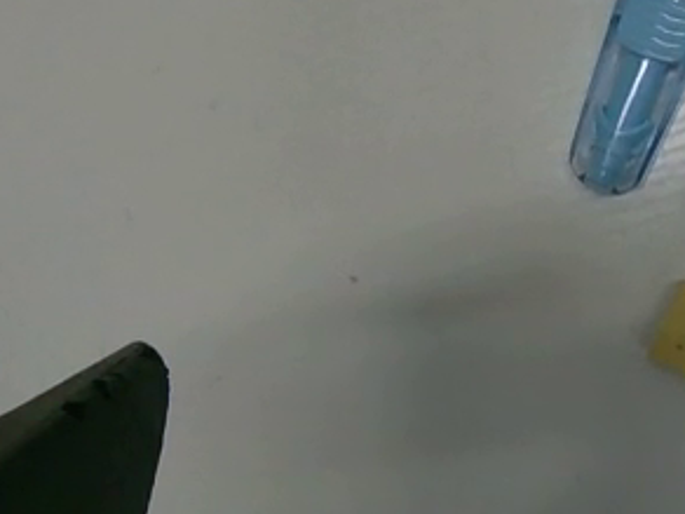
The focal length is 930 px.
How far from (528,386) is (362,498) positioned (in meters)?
0.062

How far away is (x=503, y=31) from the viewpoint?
24.5 centimetres

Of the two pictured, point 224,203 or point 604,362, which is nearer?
point 604,362

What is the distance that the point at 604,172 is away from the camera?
228 millimetres

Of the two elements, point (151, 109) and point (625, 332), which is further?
point (151, 109)

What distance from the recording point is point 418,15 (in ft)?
0.832

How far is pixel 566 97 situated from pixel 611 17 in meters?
0.024

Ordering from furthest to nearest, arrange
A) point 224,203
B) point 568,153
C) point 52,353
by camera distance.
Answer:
1. point 52,353
2. point 224,203
3. point 568,153

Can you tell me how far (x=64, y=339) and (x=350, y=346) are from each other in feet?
0.329

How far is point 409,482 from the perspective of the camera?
0.880 feet

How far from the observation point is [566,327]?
24.5 cm

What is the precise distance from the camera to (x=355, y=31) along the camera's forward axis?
0.262m

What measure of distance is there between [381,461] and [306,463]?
2.4 cm

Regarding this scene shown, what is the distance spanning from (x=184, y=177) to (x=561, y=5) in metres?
0.125

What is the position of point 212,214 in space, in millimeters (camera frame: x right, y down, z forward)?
(-39, -13, 286)

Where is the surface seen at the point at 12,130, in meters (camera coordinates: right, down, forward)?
(-0.107, -0.042, 0.313)

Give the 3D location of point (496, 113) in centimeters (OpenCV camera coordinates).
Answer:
(4.2, -3.9, 24.8)

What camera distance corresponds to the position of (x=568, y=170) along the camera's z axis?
0.241m

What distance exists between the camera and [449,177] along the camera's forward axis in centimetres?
25.5

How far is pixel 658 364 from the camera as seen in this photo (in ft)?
0.776

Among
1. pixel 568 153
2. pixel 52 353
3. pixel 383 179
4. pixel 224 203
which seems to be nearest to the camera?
pixel 568 153

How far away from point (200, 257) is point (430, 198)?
0.076 m

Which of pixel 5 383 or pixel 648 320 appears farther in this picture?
pixel 5 383
